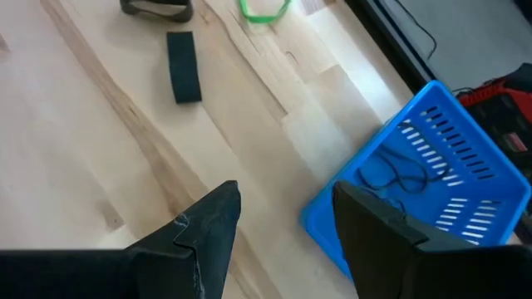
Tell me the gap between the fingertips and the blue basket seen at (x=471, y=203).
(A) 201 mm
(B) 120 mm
A

